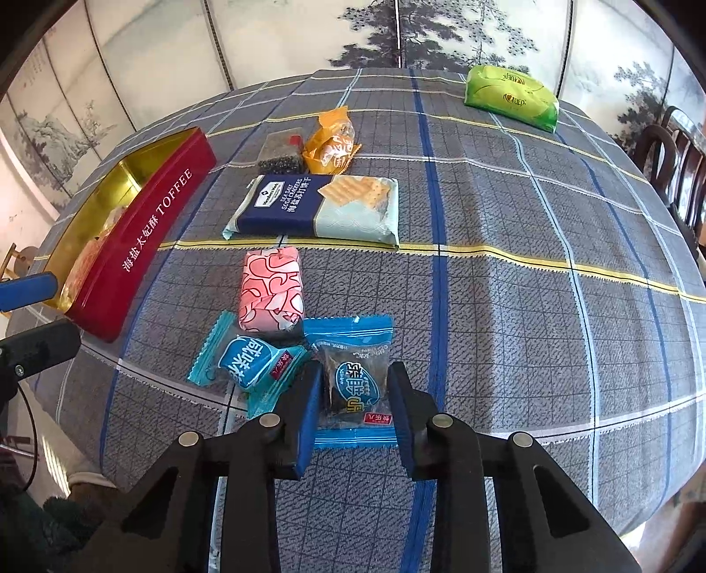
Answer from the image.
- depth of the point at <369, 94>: 12.5 in.
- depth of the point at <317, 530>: 3.7 in.
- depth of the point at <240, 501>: 1.8 in.
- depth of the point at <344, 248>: 6.7 in.
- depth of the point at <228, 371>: 4.3 in.
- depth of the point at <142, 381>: 5.3 in.
